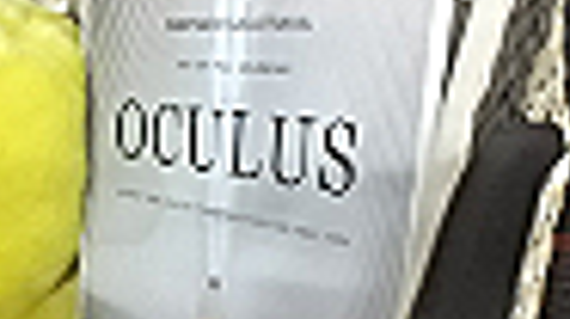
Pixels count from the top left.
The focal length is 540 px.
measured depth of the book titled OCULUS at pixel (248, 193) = 209 mm
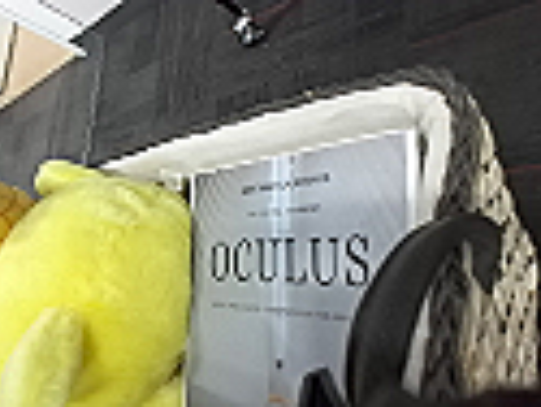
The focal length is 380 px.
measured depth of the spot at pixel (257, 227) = 233 mm
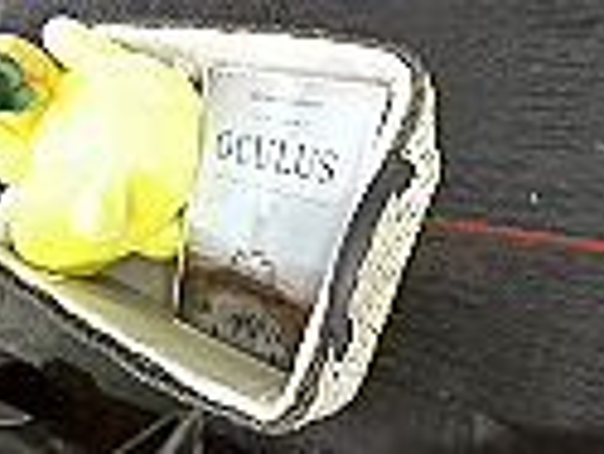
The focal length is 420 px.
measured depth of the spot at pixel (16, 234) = 384 mm
